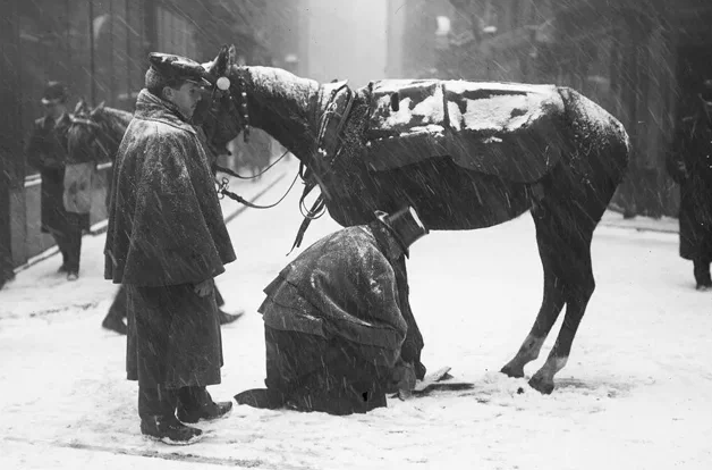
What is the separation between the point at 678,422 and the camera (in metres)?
4.61

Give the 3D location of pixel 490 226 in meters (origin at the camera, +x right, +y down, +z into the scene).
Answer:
(0.79, -0.05, 5.60)

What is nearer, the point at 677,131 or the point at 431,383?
the point at 431,383

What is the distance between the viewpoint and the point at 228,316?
6256mm

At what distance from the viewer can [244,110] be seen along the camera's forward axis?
195 inches

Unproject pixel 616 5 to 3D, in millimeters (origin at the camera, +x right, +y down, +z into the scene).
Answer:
(2451, -2164, 9035)

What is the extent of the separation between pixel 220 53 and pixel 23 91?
4.77 m

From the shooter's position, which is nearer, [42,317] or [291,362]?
[291,362]

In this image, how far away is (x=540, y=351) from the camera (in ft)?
18.7

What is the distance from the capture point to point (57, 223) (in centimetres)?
844

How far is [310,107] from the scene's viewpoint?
16.9 feet

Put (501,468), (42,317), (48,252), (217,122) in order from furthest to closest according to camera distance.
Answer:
(48,252), (42,317), (217,122), (501,468)

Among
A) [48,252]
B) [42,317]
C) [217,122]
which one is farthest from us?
[48,252]

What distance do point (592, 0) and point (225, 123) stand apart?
201 inches

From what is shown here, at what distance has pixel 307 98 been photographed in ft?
16.8

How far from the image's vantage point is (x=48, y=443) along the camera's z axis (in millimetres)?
4422

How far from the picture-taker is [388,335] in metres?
4.95

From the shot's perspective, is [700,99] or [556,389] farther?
[700,99]

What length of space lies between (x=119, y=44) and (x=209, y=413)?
534cm

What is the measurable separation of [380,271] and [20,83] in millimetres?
5248

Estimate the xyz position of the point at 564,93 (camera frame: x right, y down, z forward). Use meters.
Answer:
(1.17, -0.79, 5.37)

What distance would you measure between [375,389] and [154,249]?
142cm

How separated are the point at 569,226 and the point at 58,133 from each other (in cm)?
508
